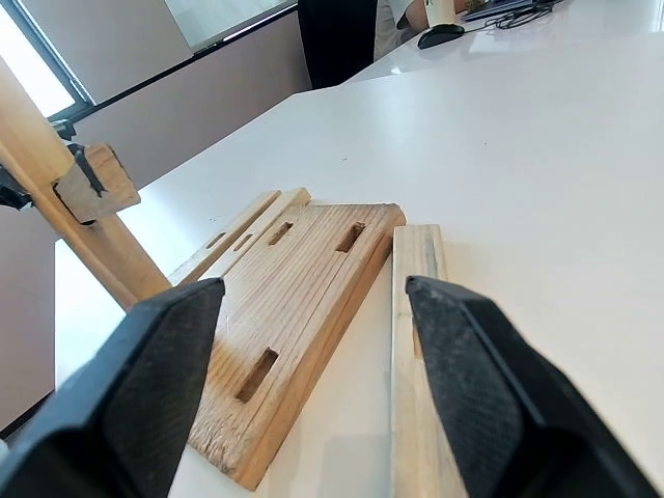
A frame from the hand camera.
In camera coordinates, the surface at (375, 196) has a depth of 13.1 inches.
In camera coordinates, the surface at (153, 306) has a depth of 2.8 inches.
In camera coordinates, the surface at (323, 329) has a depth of 7.3 inches.
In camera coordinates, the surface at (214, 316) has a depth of 3.8 inches.
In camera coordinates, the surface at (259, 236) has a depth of 12.0 inches.
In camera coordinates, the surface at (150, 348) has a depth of 2.5 inches.
